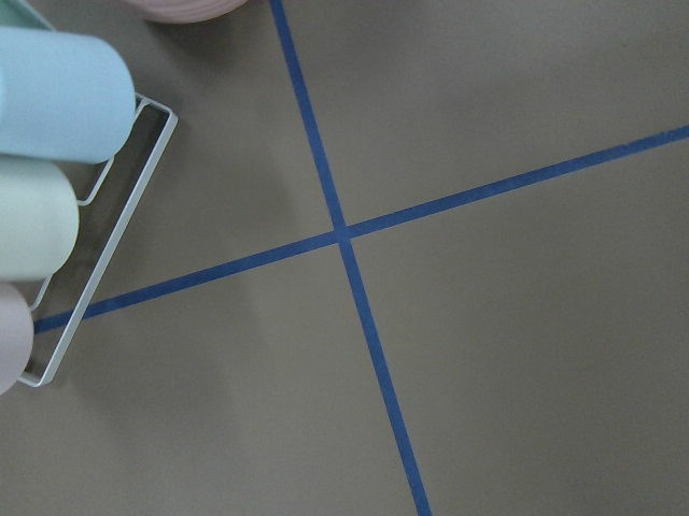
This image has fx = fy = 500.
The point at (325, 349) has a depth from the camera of 0.386 meters.
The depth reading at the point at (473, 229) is 0.393 meters.
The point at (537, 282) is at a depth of 0.390 meters.
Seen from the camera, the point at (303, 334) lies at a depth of 0.387 meters.
